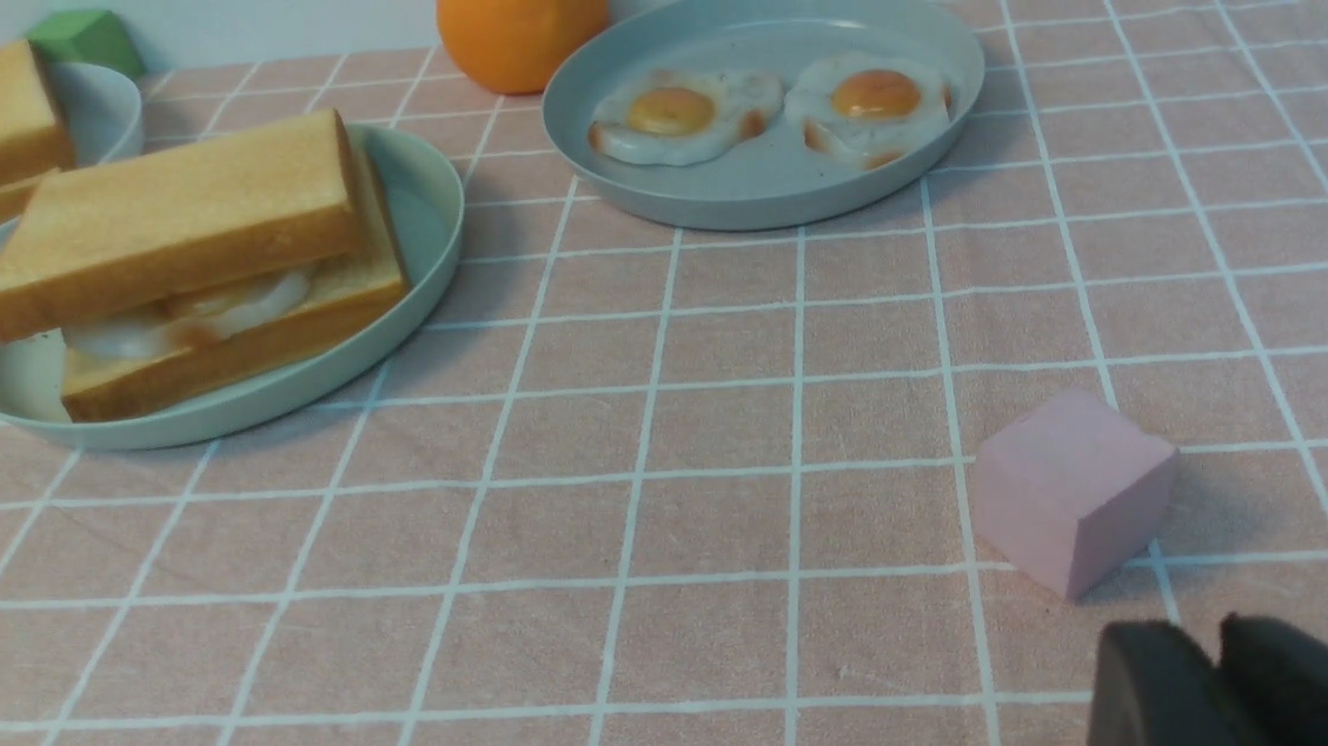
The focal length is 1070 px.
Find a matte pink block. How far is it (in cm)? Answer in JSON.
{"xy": [1073, 468], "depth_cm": 26.0}
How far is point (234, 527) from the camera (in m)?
0.329
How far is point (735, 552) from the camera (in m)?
0.302
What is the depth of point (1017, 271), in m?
0.381
